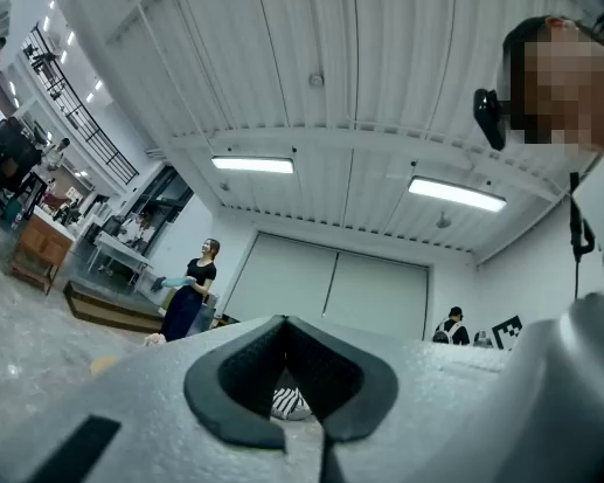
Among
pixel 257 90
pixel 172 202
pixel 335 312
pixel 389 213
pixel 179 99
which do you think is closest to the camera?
pixel 257 90

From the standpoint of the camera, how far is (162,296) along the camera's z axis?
9.587ft

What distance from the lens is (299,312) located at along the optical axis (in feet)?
9.857

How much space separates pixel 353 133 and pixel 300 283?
2.556 m

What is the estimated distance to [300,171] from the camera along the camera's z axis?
236.5 cm

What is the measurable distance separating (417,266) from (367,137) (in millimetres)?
2693

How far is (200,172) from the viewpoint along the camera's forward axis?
299.4 cm

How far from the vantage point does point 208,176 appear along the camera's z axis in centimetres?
301.5

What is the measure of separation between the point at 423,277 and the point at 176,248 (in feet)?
17.434

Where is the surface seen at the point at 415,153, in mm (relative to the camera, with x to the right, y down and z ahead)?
(1167, -860, 1519)

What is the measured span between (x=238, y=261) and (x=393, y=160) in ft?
10.038

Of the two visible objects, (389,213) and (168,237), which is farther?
(168,237)

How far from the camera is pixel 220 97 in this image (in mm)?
1552

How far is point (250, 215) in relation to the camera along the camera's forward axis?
12.240ft

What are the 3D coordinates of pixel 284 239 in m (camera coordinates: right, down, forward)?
(-0.370, -0.049, 3.723)

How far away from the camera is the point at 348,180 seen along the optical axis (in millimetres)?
2280

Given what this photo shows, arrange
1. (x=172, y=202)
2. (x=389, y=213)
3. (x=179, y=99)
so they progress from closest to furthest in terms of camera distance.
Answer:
(x=179, y=99)
(x=389, y=213)
(x=172, y=202)

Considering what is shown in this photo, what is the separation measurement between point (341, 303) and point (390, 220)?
1.620 m

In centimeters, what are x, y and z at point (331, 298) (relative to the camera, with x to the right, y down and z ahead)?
(52.1, 101.2, 306.2)

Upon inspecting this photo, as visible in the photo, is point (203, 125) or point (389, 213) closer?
point (203, 125)

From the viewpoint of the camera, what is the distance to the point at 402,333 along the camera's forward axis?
2660mm

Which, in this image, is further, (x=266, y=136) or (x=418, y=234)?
(x=418, y=234)

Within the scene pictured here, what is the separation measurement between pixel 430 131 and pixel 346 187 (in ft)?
4.164
